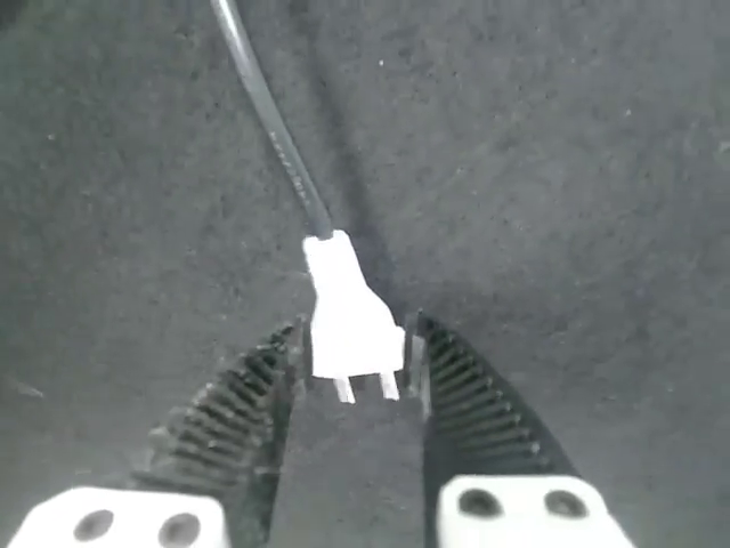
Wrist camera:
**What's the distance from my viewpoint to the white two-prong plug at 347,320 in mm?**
118 mm

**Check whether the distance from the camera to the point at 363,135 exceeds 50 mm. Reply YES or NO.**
YES

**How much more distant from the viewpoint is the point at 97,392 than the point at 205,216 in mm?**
21 mm

